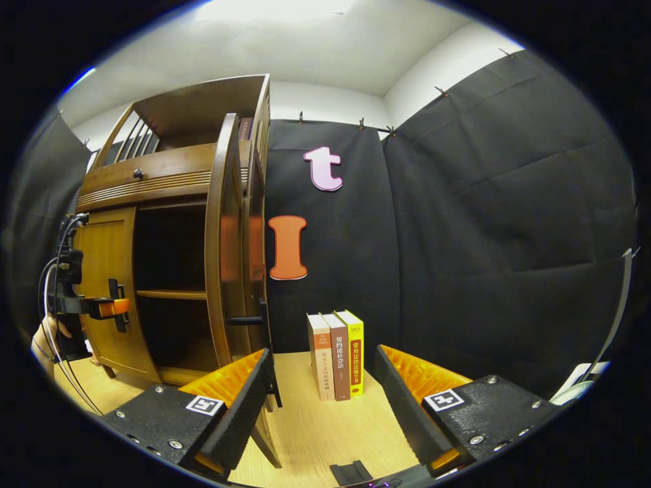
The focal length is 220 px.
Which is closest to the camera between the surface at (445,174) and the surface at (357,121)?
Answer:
That's the surface at (445,174).
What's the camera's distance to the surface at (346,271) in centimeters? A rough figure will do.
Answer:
104 centimetres from the camera.
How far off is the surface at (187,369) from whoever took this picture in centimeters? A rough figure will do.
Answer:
Roughly 45 centimetres.
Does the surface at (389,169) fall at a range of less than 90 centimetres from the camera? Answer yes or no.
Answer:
no
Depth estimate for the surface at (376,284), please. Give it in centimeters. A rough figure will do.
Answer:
105 centimetres.
